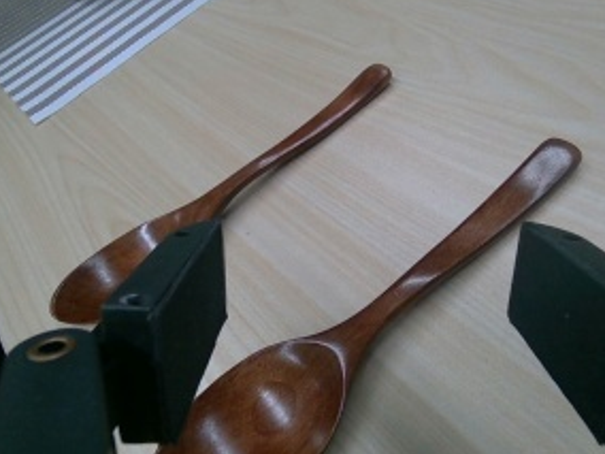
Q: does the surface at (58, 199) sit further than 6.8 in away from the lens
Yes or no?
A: Yes
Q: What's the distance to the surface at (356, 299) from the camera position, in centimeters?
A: ~17 cm
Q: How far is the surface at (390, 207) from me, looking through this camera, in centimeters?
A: ~19 cm
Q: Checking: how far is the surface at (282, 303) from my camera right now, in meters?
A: ~0.18 m
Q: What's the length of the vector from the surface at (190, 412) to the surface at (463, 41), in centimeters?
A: ~21 cm
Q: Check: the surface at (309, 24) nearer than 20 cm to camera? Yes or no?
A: No
